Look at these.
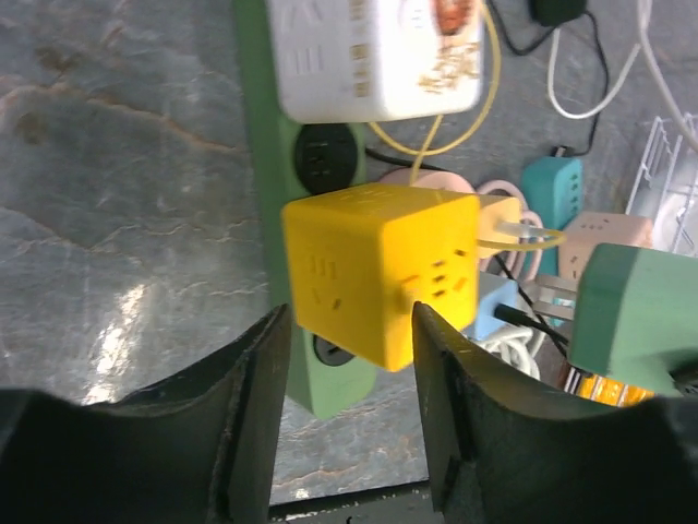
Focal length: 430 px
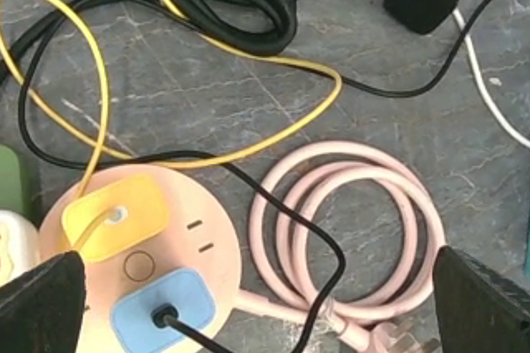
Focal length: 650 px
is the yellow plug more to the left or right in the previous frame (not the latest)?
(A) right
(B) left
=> A
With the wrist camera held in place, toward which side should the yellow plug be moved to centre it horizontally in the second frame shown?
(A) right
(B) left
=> A
